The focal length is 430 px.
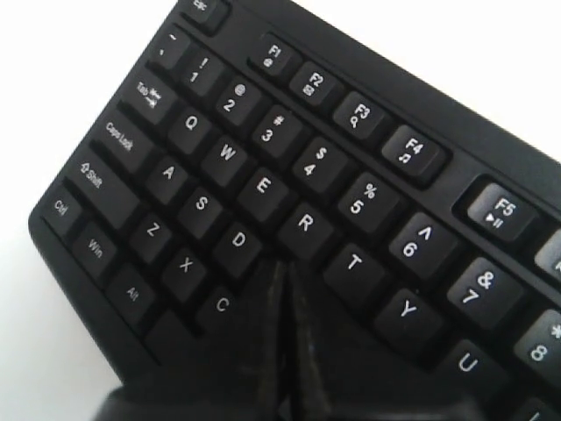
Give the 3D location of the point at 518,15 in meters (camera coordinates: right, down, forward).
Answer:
(0.077, -0.057, 0.140)

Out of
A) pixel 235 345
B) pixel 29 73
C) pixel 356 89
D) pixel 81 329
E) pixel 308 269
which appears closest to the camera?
pixel 235 345

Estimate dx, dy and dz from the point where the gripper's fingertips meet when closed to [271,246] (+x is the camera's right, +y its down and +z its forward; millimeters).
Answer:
(-4, -17, 18)

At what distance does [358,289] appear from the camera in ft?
0.409

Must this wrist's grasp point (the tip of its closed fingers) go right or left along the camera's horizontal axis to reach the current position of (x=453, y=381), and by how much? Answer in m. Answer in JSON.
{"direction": "right", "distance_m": 0.043}

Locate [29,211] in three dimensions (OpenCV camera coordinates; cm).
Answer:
(-11.3, 0.8, 19.8)

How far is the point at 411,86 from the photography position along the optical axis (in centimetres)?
13.2

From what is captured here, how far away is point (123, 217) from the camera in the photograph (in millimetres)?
160

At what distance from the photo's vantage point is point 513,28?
140mm

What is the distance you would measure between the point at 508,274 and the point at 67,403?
0.172 m

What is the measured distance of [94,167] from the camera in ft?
0.557

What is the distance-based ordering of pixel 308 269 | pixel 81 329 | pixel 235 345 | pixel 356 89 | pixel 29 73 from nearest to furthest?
1. pixel 235 345
2. pixel 308 269
3. pixel 356 89
4. pixel 81 329
5. pixel 29 73

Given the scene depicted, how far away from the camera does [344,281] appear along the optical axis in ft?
0.415

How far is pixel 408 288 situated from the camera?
0.122 metres

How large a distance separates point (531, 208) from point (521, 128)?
0.031 m

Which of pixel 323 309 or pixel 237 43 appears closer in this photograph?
pixel 323 309

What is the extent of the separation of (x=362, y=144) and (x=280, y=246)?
41 millimetres

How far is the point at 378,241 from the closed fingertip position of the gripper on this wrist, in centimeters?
3.4

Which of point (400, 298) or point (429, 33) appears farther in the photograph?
point (429, 33)

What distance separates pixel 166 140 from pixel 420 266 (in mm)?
98

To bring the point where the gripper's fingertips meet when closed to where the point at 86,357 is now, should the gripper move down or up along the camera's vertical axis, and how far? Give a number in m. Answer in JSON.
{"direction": "down", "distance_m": 0.033}

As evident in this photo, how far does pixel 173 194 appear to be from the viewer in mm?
154

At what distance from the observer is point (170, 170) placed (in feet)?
0.511

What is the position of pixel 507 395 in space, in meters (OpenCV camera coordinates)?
(0.056, 0.050, 0.108)

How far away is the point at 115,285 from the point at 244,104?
0.080 metres

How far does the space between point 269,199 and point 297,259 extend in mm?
21

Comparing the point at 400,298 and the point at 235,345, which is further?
the point at 400,298
